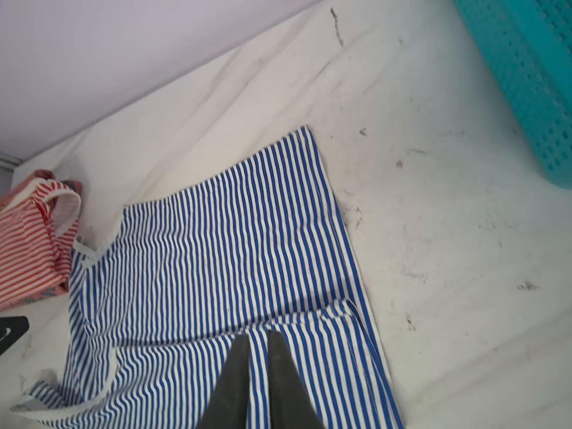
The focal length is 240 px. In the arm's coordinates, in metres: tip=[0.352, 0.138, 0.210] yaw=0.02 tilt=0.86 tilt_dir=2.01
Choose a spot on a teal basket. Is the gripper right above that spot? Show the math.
Teal basket: pixel (538, 39)
Where the gripper would land: (331, 308)
Gap right in the picture ≈ 0.167 m
Gap up in the picture ≈ 0.171 m
Picture right, in the arm's axes = (cos(yaw), sin(yaw)) = (cos(0.02), sin(0.02)) = (1.000, 0.020)
Picture up, in the arm's axes = (-sin(yaw), cos(yaw)) = (-0.020, 1.000)
Move = gap right · picture right + gap up · picture up = 0.167 · (1.000, 0.020) + 0.171 · (-0.020, 1.000) = (0.164, 0.174) m
Goal = tip + move = (0.352, 0.138) + (0.164, 0.174) = (0.516, 0.312) m
Distance to move = √(0.164² + 0.174²) = 0.239 m
Lined up (within 0.02 m)? 0.239 ≥ 0.02, so no
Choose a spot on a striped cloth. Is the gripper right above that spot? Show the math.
Striped cloth: pixel (228, 256)
Where the gripper would land: (331, 308)
Gap right in the picture ≈ -0.129 m
Gap up in the picture ≈ 0.058 m
Picture right, in the arm's axes = (cos(yaw), sin(yaw)) = (cos(0.02), sin(0.02)) = (1.000, 0.020)
Picture up, in the arm's axes = (-sin(yaw), cos(yaw)) = (-0.020, 1.000)
Move = gap right · picture right + gap up · picture up = -0.129 · (1.000, 0.020) + 0.058 · (-0.020, 1.000) = (-0.130, 0.055) m
Goal = tip + move = (0.352, 0.138) + (-0.130, 0.055) = (0.222, 0.193) m
Distance to move = √((-0.130)² + 0.055²) = 0.141 m
Lined up (within 0.02 m)? 0.141 ≥ 0.02, so no
